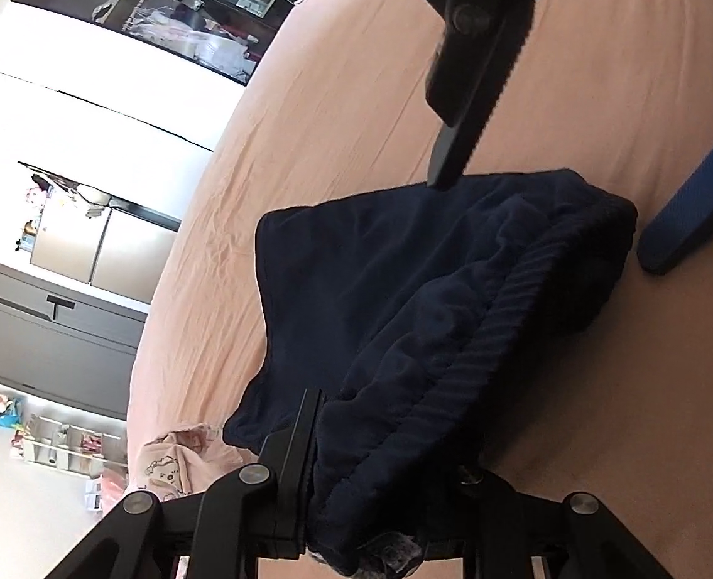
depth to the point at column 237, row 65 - 1.66 m
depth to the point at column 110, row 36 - 1.27 m
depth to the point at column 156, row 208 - 1.70 m
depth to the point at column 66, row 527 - 1.24 m
